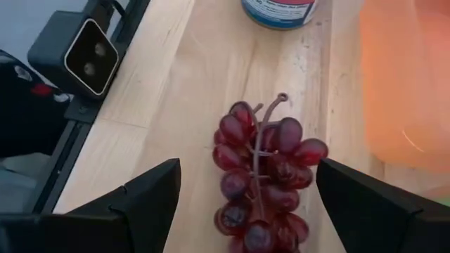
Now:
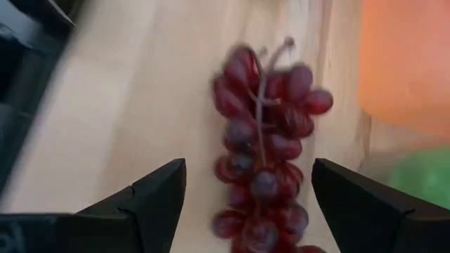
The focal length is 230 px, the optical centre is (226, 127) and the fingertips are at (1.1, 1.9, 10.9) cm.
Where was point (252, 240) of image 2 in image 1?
out of view
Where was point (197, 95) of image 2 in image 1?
[202, 150]
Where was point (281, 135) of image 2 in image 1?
[277, 186]
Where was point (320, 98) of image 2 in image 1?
[313, 146]
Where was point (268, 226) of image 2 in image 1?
out of view
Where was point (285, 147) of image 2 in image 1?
[282, 198]
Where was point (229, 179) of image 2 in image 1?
[226, 231]
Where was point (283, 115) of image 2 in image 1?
[275, 166]
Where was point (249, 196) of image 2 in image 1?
[244, 249]
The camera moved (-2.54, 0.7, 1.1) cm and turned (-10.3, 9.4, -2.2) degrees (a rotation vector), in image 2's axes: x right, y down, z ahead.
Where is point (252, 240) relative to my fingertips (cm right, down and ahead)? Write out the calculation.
Same point in image 1: out of view, so can't triangulate
Depth: about 11.2 cm
Right of the camera = (x - centre x) * depth / focal length = (252 - 226) * 11.2 / 230 = 1.3 cm
Down from the camera = (y - centre y) * depth / focal length = (240 - 127) * 11.2 / 230 = 5.5 cm
From the fingertips = (right, down, depth) - fingertips = (1.3, 5.5, 11.2) - (1.1, 1.9, 10.9) = (0.2, 3.6, 0.3) cm
Between the fingers? no
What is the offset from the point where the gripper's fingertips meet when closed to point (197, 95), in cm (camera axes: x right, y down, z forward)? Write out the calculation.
Same point in image 1: (202, 150)
Lens distortion: small
Corrected for the turn = (202, 150) rotated by (10.3, -9.4, 2.2) degrees = (163, 107)
Disparity in x = 163 - 197 = -34 px
Pixels from centre = 163 - 226 = -63 px
Depth = (focal length * move right - pixels from centre * move ahead) / disparity = (230 * (-2.54) - (-63) * 1.1) / (-34) = (-584.2 - (-69.3)) / (-34) = -514.9 / (-34) = 15.1 cm
Right of the camera = (x - centre x) * depth / focal length = (197 - 226) * 15.1 / 230 = -1.9 cm
Down from the camera = (y - centre y) * depth / focal length = (95 - 127) * 15.1 / 230 = -2.1 cm
From the fingertips = (right, down, depth) - fingertips = (-1.9, -2.1, 15.1) - (1.1, 1.9, 10.9) = (-3.0, -4.0, 4.2) cm
Between the fingers? no
